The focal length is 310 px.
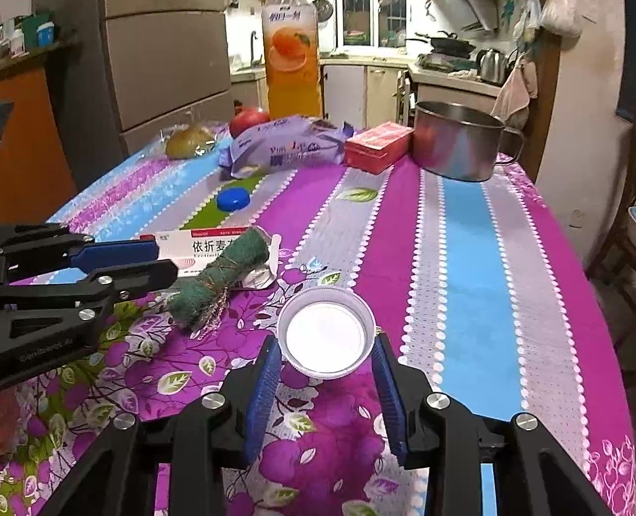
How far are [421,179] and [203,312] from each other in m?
0.322

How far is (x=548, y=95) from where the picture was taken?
0.830m

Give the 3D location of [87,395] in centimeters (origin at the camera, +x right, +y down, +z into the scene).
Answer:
(-17.0, 9.9, 16.0)

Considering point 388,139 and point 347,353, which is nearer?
point 347,353

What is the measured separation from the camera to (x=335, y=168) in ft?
1.364

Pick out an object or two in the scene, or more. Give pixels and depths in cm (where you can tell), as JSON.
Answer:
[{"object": "crumpled foil wrapper", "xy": [259, 274], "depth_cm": 23.8}, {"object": "table", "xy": [470, 274], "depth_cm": 24.6}, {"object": "small clear plastic cup", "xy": [326, 331]}]

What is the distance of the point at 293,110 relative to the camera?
43.5cm

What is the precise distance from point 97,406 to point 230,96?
3.964ft

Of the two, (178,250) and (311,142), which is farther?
(311,142)

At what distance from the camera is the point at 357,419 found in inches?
6.21

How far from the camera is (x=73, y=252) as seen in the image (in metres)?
0.137

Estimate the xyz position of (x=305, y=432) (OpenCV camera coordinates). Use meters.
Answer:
(-0.008, 0.098, 0.152)

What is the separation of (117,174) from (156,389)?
19.20 inches

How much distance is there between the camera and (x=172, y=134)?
0.526 meters

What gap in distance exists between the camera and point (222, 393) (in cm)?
8.4

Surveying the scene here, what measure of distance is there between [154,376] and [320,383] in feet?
0.375

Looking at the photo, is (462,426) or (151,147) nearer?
(462,426)

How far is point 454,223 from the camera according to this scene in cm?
30.7
